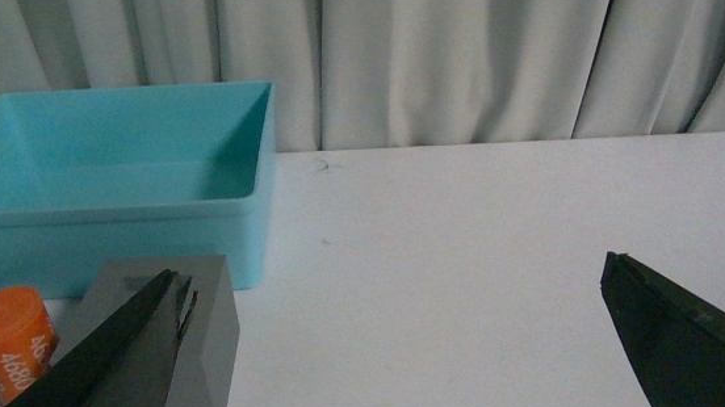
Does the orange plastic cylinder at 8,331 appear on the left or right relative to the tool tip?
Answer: Left
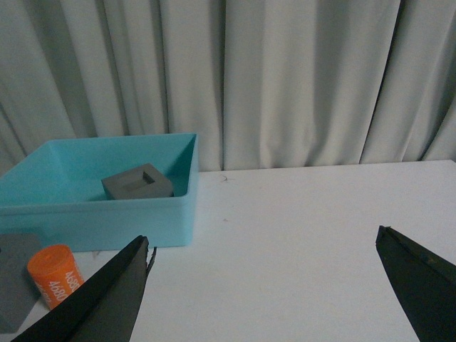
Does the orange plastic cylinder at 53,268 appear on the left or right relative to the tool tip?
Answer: Left
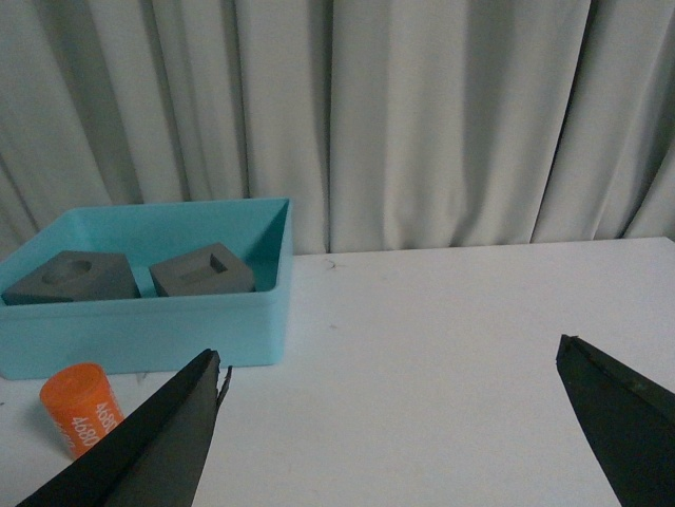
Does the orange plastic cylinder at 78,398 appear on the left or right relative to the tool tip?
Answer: Left
